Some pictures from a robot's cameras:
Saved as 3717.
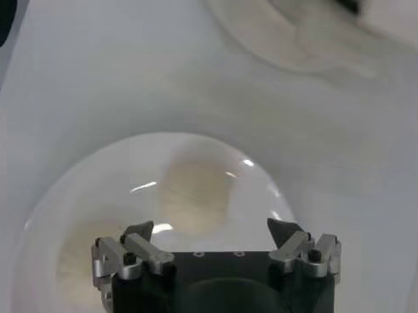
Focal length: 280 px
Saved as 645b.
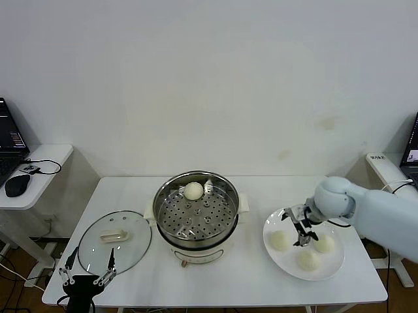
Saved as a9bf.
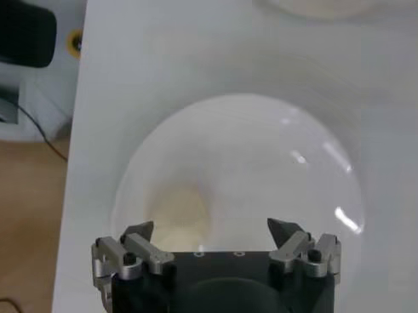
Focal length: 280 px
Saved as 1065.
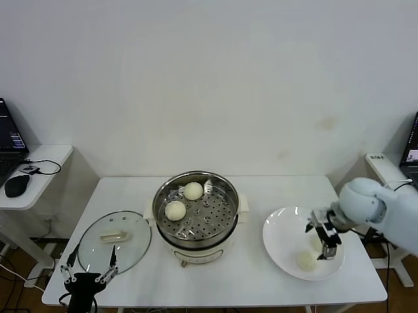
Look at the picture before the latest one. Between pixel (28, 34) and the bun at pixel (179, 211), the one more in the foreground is the bun at pixel (179, 211).
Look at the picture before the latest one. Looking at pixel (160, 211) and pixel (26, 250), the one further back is pixel (26, 250).
